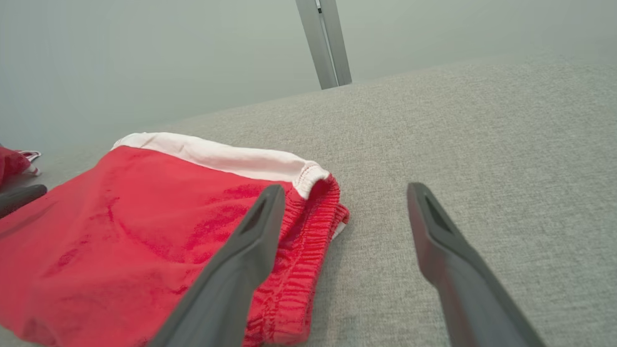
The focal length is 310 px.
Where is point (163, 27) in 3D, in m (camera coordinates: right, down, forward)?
(-0.276, -0.279, 0.598)

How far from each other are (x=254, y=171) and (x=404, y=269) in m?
0.114

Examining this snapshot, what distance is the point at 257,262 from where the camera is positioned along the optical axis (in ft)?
0.279

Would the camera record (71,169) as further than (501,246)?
Yes

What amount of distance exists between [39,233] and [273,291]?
0.657 feet

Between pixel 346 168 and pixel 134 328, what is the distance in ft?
0.511

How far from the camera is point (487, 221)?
0.161 m

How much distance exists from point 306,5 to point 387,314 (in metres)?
0.536

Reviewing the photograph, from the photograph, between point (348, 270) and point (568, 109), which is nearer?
point (348, 270)

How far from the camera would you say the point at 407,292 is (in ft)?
0.478

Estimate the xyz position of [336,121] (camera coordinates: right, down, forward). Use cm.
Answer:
(2.6, -4.8, 28.5)

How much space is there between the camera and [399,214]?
0.181m

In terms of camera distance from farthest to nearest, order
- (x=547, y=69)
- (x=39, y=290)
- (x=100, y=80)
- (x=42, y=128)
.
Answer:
(x=42, y=128) > (x=100, y=80) > (x=547, y=69) > (x=39, y=290)

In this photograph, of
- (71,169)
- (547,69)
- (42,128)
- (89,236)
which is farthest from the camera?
(42,128)

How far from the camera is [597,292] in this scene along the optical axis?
12.1 centimetres

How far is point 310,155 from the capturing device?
251 millimetres

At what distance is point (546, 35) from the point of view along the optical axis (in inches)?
19.54

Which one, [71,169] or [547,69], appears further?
[71,169]

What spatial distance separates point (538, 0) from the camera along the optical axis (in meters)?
0.468

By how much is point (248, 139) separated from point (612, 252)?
273mm

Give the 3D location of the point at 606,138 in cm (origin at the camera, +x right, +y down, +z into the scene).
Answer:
(19.6, -2.3, 18.2)

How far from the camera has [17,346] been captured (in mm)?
188

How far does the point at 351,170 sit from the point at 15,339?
0.235 meters
